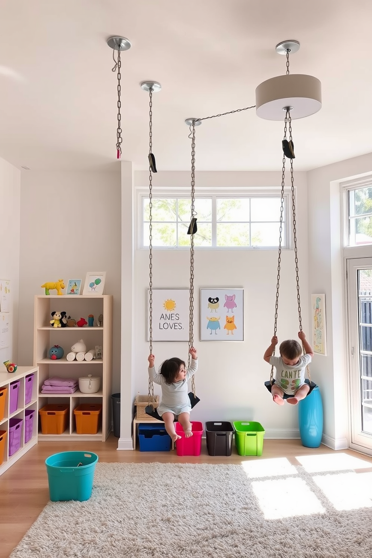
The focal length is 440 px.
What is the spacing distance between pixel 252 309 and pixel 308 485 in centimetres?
195

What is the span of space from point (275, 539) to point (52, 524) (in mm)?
1493

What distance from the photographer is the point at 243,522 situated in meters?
3.07

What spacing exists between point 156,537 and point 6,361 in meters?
2.66

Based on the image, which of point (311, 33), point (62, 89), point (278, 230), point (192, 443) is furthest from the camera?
point (278, 230)

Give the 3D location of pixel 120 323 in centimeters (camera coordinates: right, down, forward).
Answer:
(-76, 52, 514)

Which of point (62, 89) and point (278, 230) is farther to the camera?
point (278, 230)

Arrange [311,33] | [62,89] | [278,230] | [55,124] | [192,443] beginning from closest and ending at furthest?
[311,33], [62,89], [55,124], [192,443], [278,230]

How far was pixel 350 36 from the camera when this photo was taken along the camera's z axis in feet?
8.05

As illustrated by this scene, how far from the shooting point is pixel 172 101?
3260 millimetres

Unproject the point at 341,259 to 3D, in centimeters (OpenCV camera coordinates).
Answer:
(167, -21, 476)

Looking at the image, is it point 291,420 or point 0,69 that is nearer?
point 0,69

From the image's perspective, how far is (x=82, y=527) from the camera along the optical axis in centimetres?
299

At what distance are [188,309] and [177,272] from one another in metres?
0.45

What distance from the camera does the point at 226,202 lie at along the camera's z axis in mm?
5250

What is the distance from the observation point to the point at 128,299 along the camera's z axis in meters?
4.73

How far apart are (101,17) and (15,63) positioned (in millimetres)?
766

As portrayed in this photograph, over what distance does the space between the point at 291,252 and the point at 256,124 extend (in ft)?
6.02

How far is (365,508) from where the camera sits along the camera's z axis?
329 centimetres

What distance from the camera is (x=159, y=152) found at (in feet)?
14.6

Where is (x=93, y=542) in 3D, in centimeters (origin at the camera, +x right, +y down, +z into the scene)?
(-59, 168, 283)

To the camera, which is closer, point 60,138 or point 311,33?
point 311,33

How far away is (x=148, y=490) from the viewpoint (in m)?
3.57
